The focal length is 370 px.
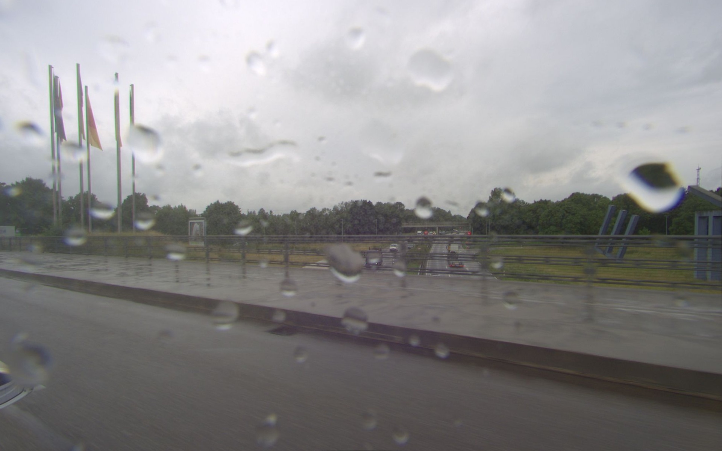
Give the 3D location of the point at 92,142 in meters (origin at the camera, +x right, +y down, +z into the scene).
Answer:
(-35.83, -11.54, 49.23)

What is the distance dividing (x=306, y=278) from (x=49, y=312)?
17.5 feet

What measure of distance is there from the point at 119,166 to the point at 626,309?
5222 centimetres

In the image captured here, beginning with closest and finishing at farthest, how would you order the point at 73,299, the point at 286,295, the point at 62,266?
the point at 286,295 < the point at 73,299 < the point at 62,266

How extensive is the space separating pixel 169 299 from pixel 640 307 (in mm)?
9011

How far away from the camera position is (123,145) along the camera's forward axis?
50.3 meters

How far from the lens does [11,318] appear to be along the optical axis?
662 centimetres

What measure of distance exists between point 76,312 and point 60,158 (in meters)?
51.3

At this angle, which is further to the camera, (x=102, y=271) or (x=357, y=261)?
(x=102, y=271)

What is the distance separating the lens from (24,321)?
21.0 ft

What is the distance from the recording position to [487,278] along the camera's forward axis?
887cm

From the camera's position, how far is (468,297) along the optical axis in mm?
6980

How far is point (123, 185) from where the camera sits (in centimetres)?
5048

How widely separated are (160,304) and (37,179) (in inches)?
3835

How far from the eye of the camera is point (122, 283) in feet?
31.0

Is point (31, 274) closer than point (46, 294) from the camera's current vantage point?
No

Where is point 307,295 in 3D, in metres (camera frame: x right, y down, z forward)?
(-1.10, 1.24, 7.53)

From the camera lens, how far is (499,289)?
307 inches

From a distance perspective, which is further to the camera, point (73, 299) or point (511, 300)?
point (73, 299)

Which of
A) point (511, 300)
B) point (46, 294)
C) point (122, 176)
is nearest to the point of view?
point (511, 300)

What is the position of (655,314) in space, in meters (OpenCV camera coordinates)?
(4.43, 1.19, 5.56)

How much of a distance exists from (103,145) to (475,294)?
58078 mm

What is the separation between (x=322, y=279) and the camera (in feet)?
31.2
